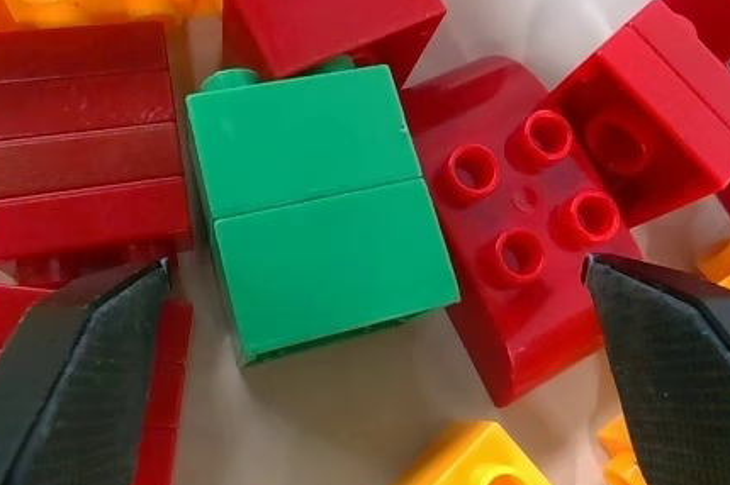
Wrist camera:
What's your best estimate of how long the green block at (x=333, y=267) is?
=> 3.0 cm.
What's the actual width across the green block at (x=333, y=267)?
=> 1.8 cm.
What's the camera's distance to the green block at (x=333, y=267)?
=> 9.0 cm.
